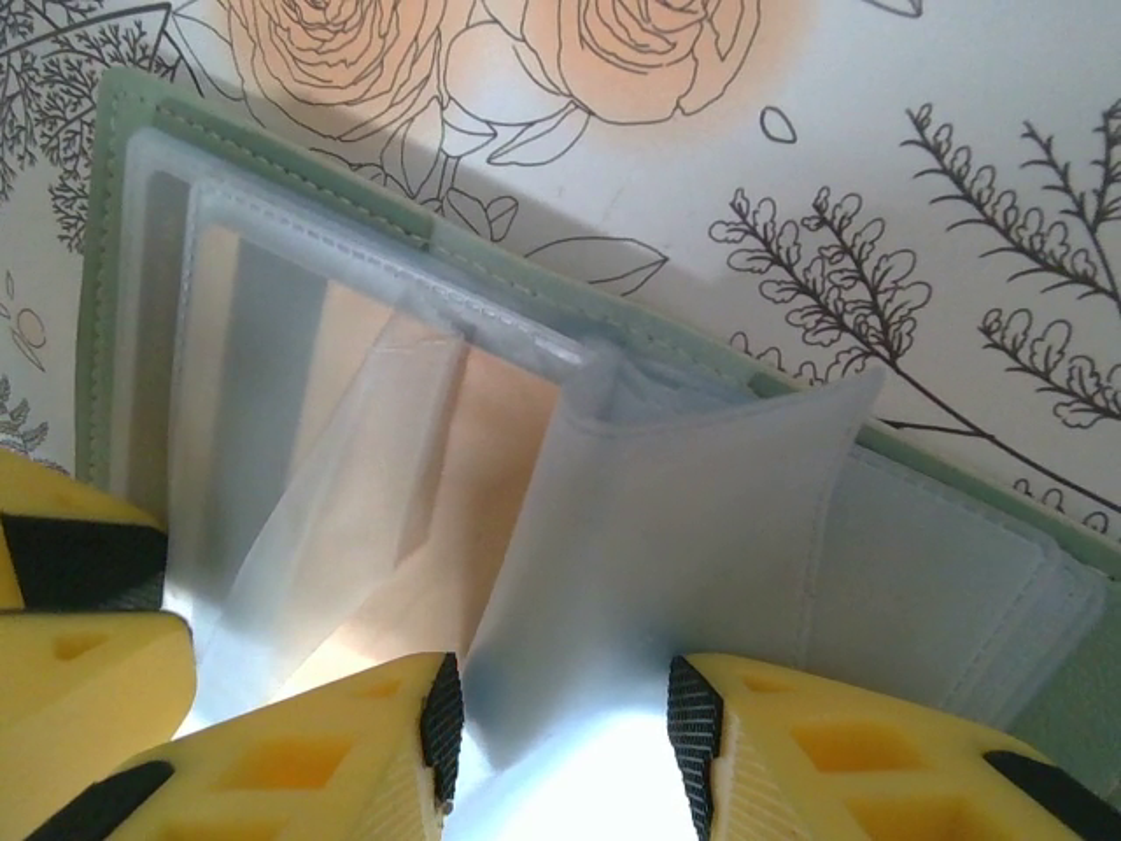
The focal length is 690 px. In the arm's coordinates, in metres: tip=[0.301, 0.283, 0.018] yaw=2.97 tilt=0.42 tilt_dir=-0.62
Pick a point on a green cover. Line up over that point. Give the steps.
Green cover: pixel (1072, 722)
Where the gripper would land: (574, 680)
Error right in the picture ≈ 0.058 m
Error up in the picture ≈ 0.003 m
Picture right, in the arm's axes = (cos(yaw), sin(yaw)) = (cos(2.97), sin(2.97)) = (-0.985, 0.171)
Picture up, in the arm's axes = (-sin(yaw), cos(yaw)) = (-0.171, -0.985)
Move = error right × picture right + error up × picture up = 0.058 × (-0.985, 0.171) + 0.003 × (-0.171, -0.985) = (-0.058, 0.007) m
New position = tip + move = (0.301, 0.283) + (-0.058, 0.007) = (0.243, 0.290) m
Distance to move = √((-0.058)² + 0.007²) = 0.058 m
Lined up already (within 0.02 m)? 0.058 ≥ 0.02, so no
